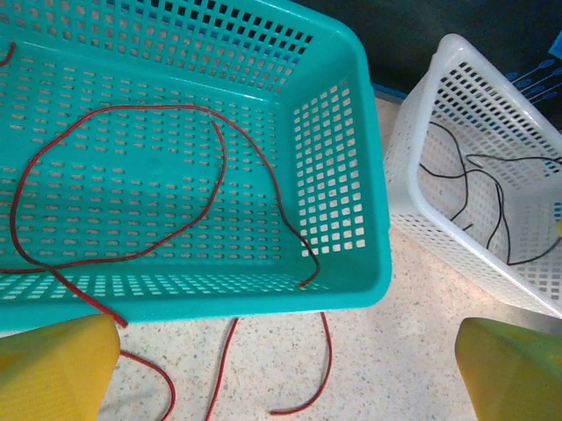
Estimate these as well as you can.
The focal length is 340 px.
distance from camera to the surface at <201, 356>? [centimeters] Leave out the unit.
29.5

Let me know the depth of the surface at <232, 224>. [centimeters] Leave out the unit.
33.2

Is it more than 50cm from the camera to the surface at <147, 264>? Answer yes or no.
No

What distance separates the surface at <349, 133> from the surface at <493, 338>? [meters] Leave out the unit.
0.263

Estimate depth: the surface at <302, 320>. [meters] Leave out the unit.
0.347

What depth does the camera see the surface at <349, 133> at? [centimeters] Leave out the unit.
32.0

